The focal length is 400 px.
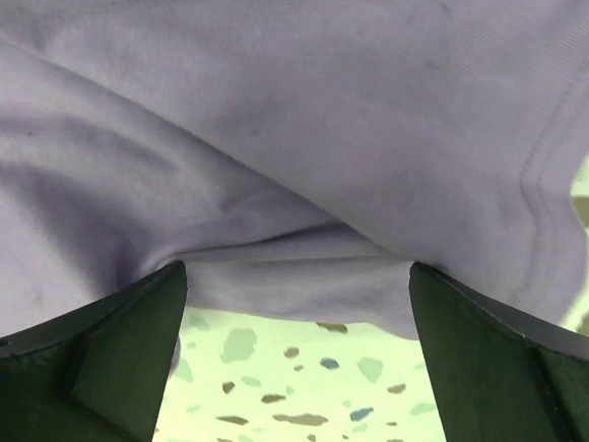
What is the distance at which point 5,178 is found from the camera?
0.14 metres

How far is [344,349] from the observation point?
0.19m

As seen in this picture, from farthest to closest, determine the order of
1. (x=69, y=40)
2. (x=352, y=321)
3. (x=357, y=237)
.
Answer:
(x=352, y=321) → (x=357, y=237) → (x=69, y=40)

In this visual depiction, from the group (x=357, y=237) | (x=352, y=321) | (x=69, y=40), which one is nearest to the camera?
(x=69, y=40)

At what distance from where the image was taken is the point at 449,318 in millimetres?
109

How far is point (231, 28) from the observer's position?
116 millimetres

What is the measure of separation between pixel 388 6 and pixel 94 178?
11.2cm

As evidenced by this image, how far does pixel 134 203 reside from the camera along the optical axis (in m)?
0.15

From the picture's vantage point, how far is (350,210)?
0.14 metres

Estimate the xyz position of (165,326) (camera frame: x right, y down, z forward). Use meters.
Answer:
(-0.041, 0.033, 0.125)

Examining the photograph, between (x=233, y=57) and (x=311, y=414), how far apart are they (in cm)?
19.0

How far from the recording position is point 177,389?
0.21 meters

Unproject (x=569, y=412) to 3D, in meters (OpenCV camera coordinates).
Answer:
(0.043, 0.030, 0.061)

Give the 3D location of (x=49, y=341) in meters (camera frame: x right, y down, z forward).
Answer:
(-0.047, 0.023, 0.076)

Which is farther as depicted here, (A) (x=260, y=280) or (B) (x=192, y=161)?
(A) (x=260, y=280)

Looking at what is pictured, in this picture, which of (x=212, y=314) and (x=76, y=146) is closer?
(x=76, y=146)

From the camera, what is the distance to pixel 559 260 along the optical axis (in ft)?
0.50

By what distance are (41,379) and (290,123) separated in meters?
0.10

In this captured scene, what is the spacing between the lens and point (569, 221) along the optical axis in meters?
0.14

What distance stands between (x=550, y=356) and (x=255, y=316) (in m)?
0.13

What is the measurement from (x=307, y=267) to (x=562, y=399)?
10.1 centimetres

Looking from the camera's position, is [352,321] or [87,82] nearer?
[87,82]

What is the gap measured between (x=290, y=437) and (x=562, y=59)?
0.752 ft
